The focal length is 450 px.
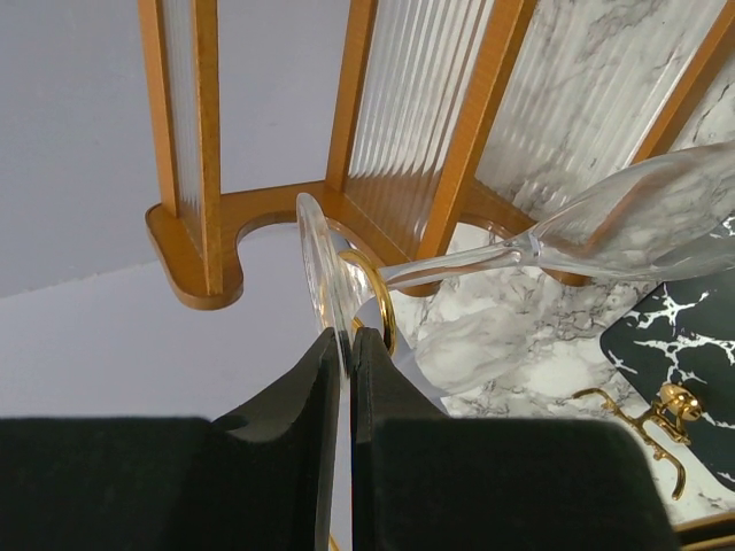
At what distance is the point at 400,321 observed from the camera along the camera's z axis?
0.639 meters

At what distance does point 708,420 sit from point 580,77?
269 millimetres

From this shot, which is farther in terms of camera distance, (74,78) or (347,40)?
(74,78)

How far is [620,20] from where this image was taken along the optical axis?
1.033 feet

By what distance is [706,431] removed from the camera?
315 millimetres

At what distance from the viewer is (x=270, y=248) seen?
70.3 cm

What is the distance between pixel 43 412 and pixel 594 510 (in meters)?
0.601

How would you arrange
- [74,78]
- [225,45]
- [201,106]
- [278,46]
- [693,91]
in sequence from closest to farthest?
[201,106]
[693,91]
[74,78]
[225,45]
[278,46]

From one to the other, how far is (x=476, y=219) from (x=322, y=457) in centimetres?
34.8

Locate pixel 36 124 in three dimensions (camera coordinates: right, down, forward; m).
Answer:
(-0.304, -0.142, 0.403)

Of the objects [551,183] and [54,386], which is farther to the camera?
[54,386]

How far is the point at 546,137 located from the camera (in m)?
0.384

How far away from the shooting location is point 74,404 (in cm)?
49.7

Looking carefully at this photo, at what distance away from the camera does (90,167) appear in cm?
46.3

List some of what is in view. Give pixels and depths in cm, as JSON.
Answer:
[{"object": "rack", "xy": [441, 195], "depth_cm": 28.2}, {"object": "wooden shelf", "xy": [190, 247], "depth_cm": 29.5}]

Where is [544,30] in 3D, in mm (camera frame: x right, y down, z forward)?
(140, -204, 361)

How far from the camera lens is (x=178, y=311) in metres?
0.598

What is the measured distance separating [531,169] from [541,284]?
10.7 cm
